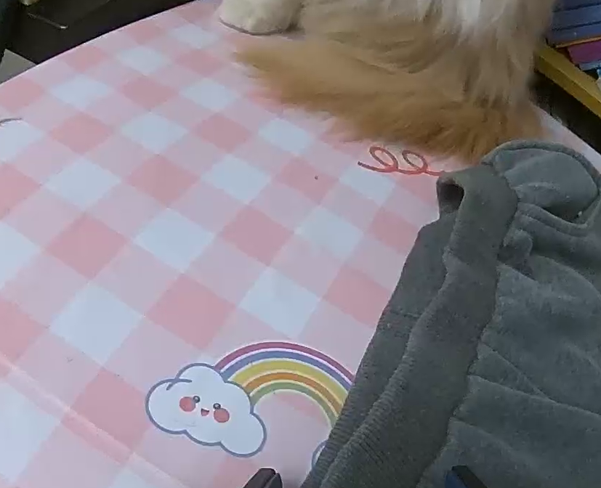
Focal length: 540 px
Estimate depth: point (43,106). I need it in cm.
Roughly 25.5 cm.
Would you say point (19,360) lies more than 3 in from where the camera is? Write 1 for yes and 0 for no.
1
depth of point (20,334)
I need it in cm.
Roughly 17.2 cm.
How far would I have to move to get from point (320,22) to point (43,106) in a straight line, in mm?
Roughly 190 mm.
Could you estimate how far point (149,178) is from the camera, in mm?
Roughly 243 mm.
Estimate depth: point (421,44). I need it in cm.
Roughly 33.8 cm.
